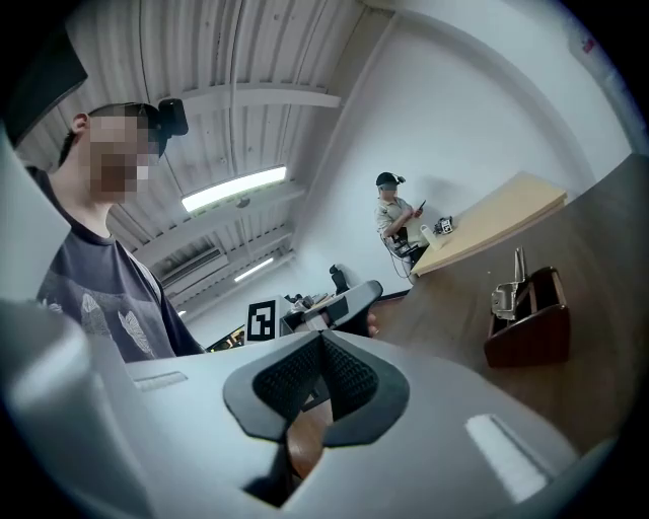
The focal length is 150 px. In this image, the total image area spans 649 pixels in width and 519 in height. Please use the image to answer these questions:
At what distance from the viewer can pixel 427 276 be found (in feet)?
2.361

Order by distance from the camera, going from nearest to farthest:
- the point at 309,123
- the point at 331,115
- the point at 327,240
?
1. the point at 331,115
2. the point at 309,123
3. the point at 327,240

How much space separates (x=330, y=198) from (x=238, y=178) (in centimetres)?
156.3

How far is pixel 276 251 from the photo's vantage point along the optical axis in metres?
4.729

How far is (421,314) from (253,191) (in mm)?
2672

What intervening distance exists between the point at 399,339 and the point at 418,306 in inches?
6.86

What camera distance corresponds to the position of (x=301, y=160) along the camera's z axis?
236.8 centimetres

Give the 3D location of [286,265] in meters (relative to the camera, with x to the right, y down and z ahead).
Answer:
(-1.212, 0.323, 4.999)

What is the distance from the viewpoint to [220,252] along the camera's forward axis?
2.610 m

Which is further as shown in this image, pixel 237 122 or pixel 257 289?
pixel 257 289

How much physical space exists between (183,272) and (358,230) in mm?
3220

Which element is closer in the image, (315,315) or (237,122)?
(315,315)

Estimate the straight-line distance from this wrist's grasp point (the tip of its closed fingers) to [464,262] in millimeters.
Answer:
775

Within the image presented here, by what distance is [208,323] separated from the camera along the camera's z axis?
141.91 inches

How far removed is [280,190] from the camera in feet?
8.288

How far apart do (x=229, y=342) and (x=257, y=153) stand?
4669mm

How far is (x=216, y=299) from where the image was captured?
3770 millimetres

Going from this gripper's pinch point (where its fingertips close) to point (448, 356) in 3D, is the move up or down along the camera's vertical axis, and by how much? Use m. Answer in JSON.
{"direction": "down", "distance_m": 0.185}

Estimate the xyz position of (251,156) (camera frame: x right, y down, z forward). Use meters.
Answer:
(-0.938, -1.308, 1.721)

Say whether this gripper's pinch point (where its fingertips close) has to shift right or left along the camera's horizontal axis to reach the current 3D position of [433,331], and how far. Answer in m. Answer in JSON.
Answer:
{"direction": "right", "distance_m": 0.334}

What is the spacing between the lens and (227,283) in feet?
13.264

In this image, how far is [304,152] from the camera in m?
2.227

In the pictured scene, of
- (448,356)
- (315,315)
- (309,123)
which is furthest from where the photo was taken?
(309,123)

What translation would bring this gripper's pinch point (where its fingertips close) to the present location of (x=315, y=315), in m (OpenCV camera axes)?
(-0.002, 0.021, 0.073)

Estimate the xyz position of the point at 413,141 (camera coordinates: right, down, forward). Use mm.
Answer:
(922, -1167, 1222)

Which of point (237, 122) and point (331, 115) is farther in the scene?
point (331, 115)

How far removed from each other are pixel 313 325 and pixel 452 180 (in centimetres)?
179.3
